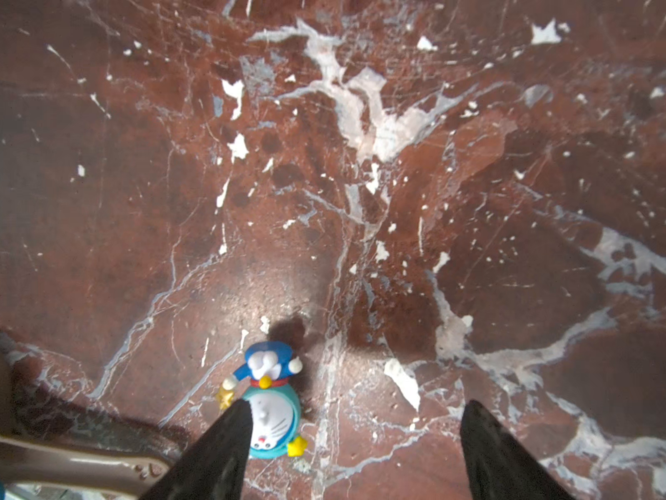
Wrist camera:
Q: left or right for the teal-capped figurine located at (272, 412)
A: Left.
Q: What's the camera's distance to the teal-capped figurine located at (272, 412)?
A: 12.0 centimetres from the camera.
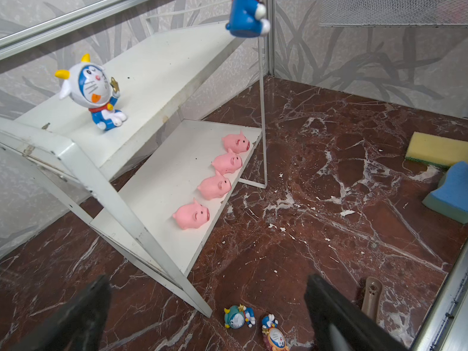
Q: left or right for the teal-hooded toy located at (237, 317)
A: Right.
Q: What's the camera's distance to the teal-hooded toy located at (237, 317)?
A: 32.0 centimetres from the camera.
